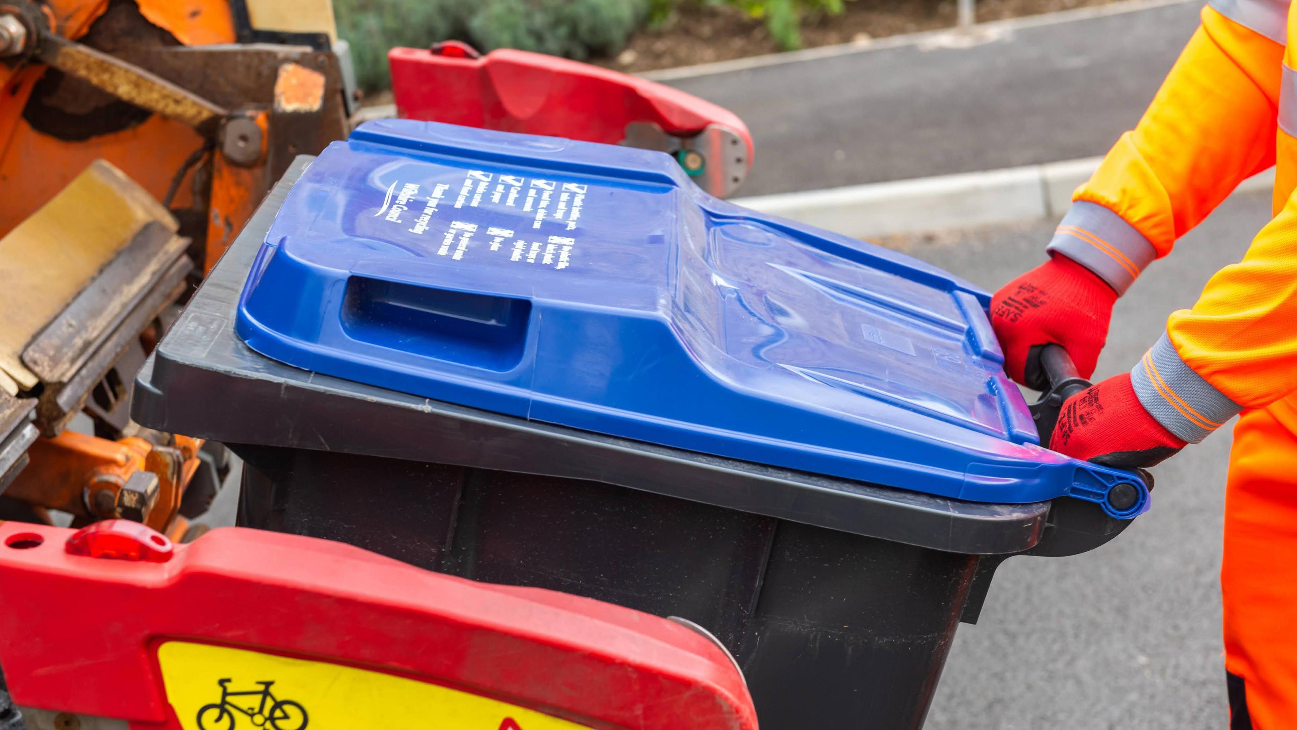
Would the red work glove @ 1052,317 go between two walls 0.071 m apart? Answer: No
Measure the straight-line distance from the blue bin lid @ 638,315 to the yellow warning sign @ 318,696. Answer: The 3D distance between the blue bin lid @ 638,315 and the yellow warning sign @ 318,696 comes to 0.319 m.
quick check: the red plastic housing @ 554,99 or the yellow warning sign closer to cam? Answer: The nearer to the camera, of the red plastic housing @ 554,99 and the yellow warning sign, is the yellow warning sign.
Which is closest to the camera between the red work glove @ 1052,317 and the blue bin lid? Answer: The red work glove @ 1052,317 and the blue bin lid differ in depth, and the closer of them is the blue bin lid.
